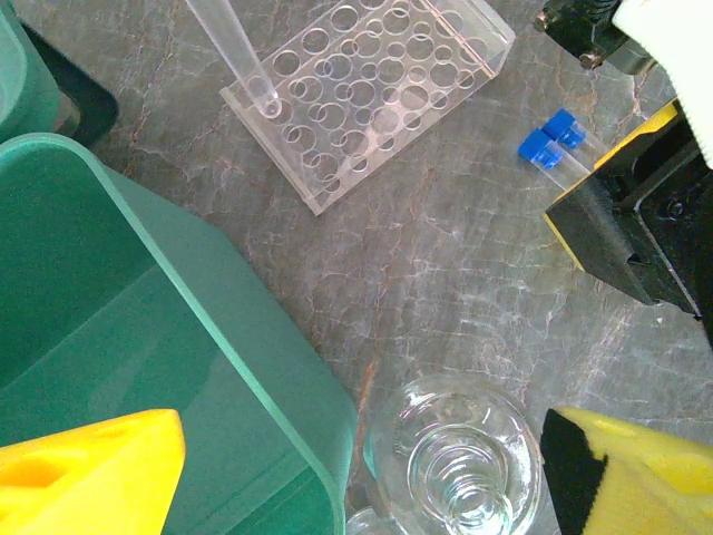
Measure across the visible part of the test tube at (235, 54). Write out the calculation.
Actual size ≈ 1.3 cm
Endpoints: (226, 61), (251, 45)
Size in pixels = sqrt((251 - 226)^2 + (61 - 45)^2) = 30 px
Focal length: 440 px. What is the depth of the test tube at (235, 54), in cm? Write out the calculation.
Depth = focal length * actual size / size in pixels = 440 * 1.3 / 30 = 19.1 cm
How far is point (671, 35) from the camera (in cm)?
10.7
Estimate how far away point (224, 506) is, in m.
0.23
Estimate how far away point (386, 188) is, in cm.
24.8
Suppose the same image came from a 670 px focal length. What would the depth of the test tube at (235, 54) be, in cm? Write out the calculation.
Depth = focal length * actual size / size in pixels = 670 * 1.3 / 30 = 29.0 cm
